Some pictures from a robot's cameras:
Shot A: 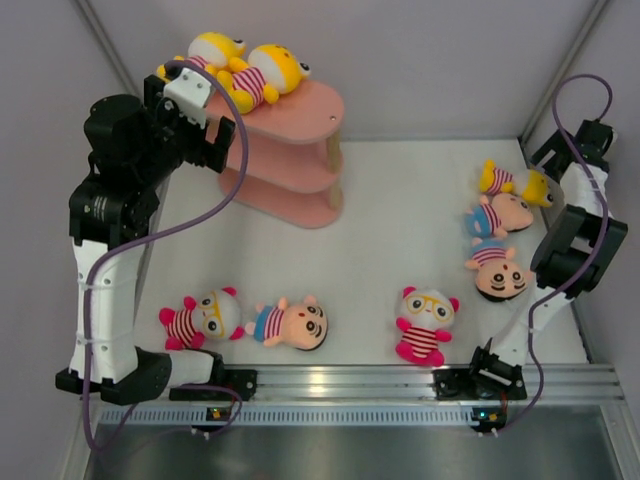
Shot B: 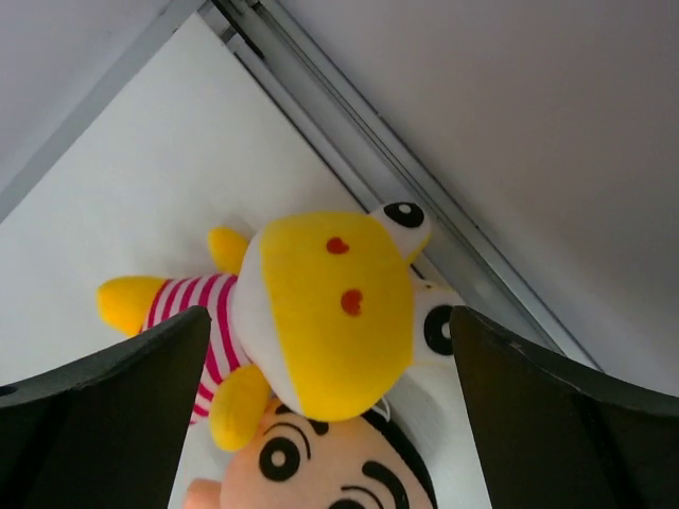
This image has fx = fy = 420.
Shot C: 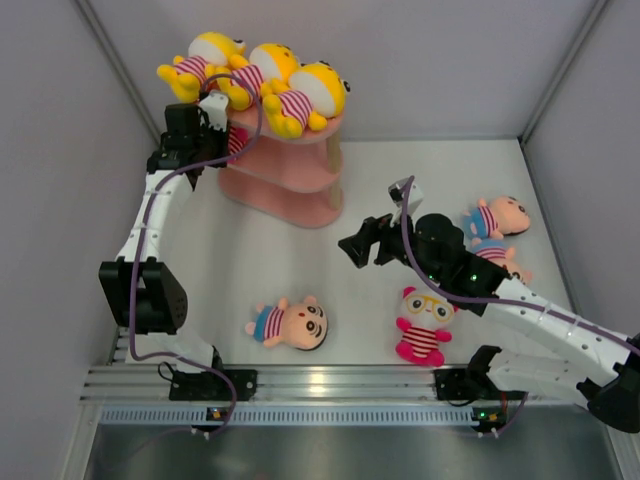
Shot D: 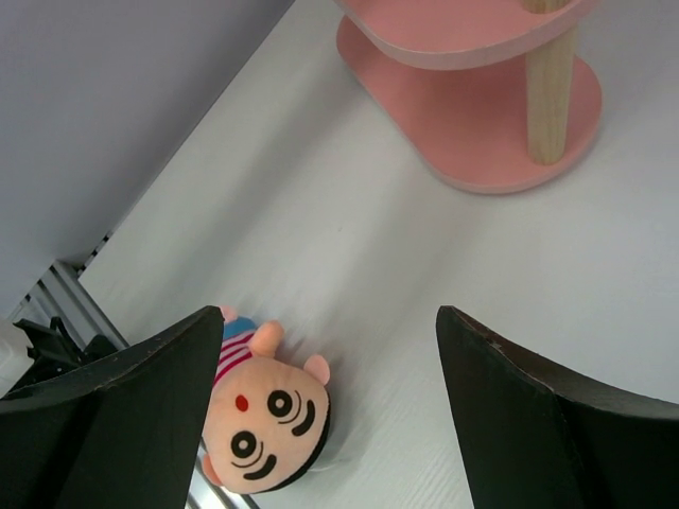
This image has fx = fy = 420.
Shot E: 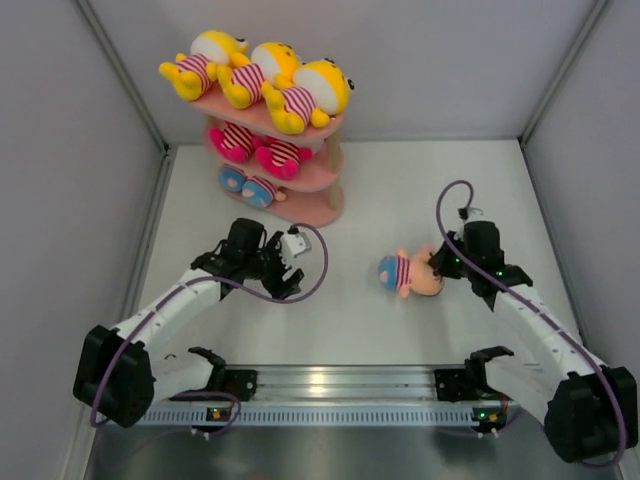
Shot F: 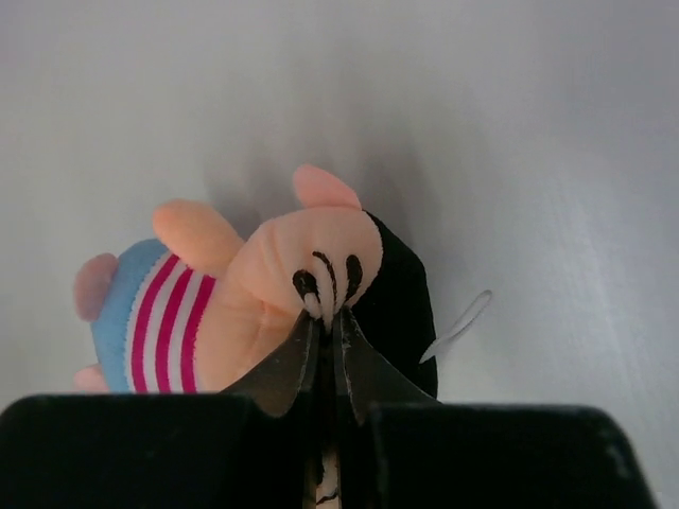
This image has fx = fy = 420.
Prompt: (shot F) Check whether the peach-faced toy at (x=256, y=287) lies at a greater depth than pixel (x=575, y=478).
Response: yes

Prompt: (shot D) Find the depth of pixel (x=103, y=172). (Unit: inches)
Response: 26.3

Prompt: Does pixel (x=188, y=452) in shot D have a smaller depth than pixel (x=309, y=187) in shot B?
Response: yes

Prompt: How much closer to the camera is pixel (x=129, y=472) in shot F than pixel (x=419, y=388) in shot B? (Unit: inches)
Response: 9.2

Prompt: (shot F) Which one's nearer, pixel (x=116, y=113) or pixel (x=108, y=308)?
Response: pixel (x=108, y=308)

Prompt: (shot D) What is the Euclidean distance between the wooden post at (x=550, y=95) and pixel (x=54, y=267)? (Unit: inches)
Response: 29.0

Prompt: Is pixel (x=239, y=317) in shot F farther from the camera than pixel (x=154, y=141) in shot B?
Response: no

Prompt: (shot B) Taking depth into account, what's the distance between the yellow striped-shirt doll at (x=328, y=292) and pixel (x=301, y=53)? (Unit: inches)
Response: 7.8

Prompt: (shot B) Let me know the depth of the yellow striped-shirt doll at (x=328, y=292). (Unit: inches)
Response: 7.2

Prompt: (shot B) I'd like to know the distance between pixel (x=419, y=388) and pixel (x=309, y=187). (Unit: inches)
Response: 5.9

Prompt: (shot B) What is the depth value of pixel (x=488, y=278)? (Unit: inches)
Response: 10.5

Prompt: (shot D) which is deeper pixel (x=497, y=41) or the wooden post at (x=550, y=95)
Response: wooden post at (x=550, y=95)

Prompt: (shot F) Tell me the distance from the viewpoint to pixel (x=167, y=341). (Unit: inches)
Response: 6.5

